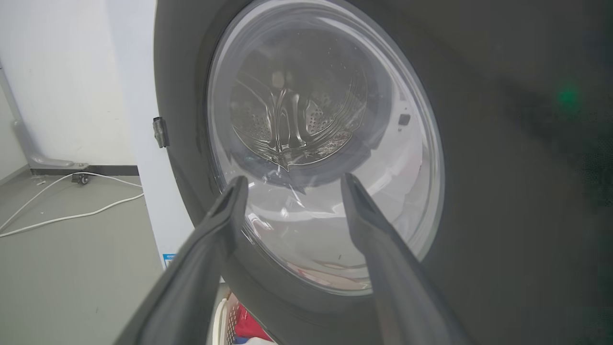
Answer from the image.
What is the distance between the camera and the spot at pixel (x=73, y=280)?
Close to 594 millimeters.
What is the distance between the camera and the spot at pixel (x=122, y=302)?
Close to 561 millimeters.
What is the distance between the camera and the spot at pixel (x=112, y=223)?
Close to 783 millimeters.
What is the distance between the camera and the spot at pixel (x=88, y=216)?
Close to 799 millimeters.
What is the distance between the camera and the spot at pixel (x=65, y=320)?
Close to 506 millimeters.
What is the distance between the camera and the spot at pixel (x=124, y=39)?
Close to 326 millimeters.
